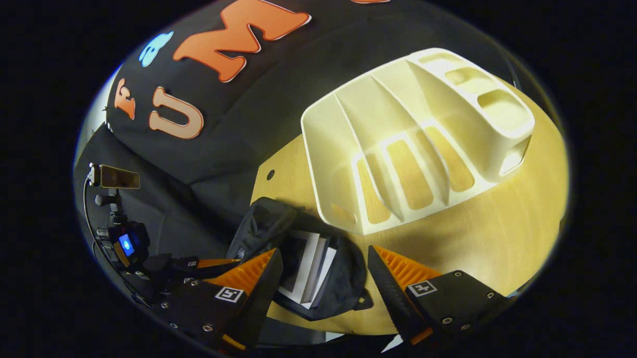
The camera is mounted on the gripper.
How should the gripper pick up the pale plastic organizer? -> Grip it gently by one of its thin walls or edges and keep it level while lifting.
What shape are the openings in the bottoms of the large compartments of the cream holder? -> They are elongated rectangles with rounded corners.
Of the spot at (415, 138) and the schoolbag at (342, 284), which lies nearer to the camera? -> schoolbag
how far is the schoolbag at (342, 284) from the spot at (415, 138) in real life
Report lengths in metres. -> 0.350
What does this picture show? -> A two-fingered gripper with orange-lined jaws reaches toward a wooden tabletop holding a cream plastic organizer and a black bag with book-like items in it, with colorful letters on a dark cloth behind.
